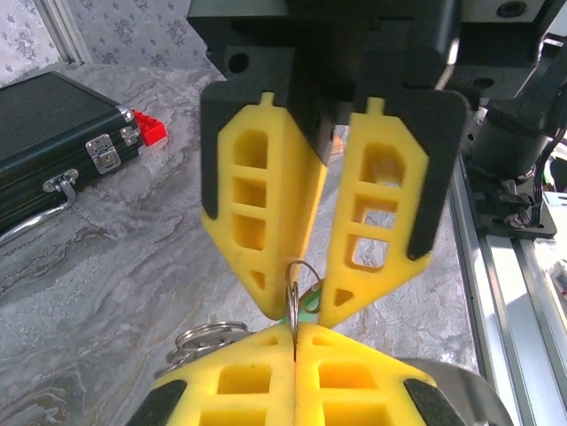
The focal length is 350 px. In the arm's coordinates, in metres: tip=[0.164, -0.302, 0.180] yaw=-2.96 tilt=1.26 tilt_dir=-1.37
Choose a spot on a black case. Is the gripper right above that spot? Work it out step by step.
Black case: pixel (51, 115)
Where the gripper would land: below the picture
Gap right in the picture ≈ -0.272 m
Gap up in the picture ≈ 0.306 m
Picture right, in the arm's axes = (cos(yaw), sin(yaw)) = (cos(-2.96), sin(-2.96)) = (-0.984, -0.181)
Picture up, in the arm's axes = (-sin(yaw), cos(yaw)) = (0.181, -0.984)
Move = gap right * picture right + gap up * picture up = -0.272 * (-0.984, -0.181) + 0.306 * (0.181, -0.984) = (0.323, -0.252) m
Target = tip + move = (0.164, -0.302) + (0.323, -0.252) = (0.487, -0.554) m
Distance to move = sqrt(0.323^2 + (-0.252)^2) = 0.410 m
Lined up (within 0.02 m)? 0.410 >= 0.02, so no
